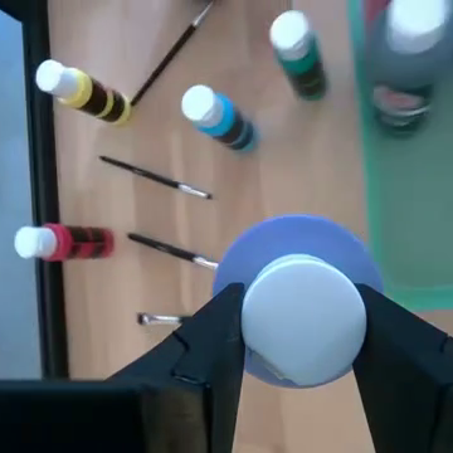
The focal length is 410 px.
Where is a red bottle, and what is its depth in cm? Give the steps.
Position in the image: (53, 243)
Edges: (64, 225), (64, 259)
Size in pixels = 259 - 225 = 34 px
True size: about 3.1 cm
Distance = focal length * true size / size in pixels = 410 * 3.1 / 34 = 37.4 cm
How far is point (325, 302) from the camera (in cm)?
8.5
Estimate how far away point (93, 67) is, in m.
0.454
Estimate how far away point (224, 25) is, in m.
0.409
